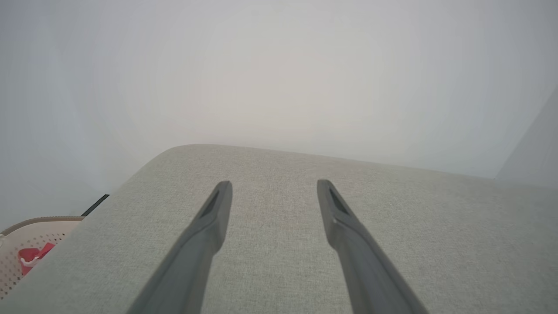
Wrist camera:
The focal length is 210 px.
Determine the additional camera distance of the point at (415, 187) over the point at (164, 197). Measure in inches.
2.2 inches
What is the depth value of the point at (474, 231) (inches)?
11.5 inches
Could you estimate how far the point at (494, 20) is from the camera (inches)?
17.9 inches
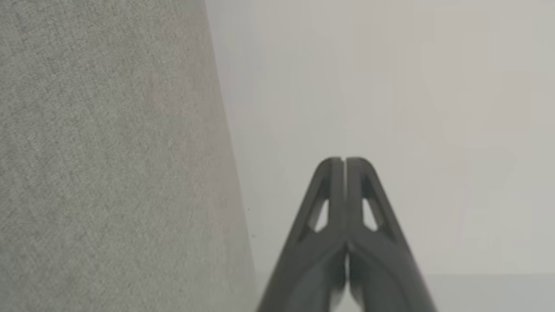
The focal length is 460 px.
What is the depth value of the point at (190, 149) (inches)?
13.5 inches
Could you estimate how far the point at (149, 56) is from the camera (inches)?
11.0 inches
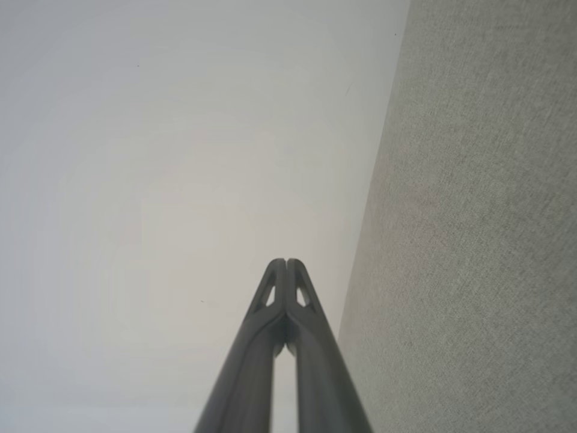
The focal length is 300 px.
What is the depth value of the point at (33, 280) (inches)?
22.5 inches
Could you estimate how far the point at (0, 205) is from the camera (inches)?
19.6 inches
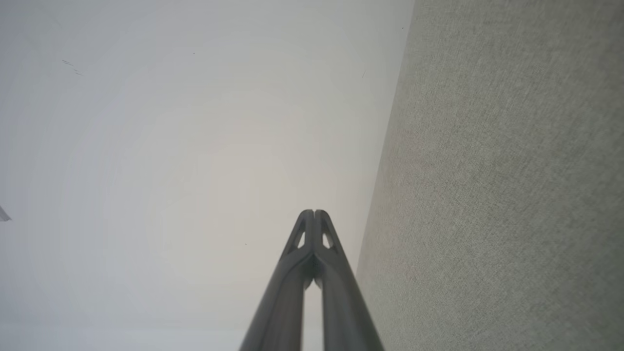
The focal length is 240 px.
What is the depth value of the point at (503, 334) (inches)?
5.8 inches
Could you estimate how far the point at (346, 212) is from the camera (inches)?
24.6 inches
